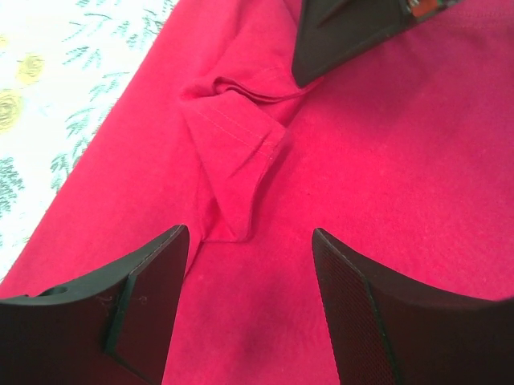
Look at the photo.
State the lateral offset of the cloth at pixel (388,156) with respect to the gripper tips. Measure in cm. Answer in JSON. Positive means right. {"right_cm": 8.8}
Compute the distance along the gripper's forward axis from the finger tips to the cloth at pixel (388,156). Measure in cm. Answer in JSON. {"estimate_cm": 6.5}
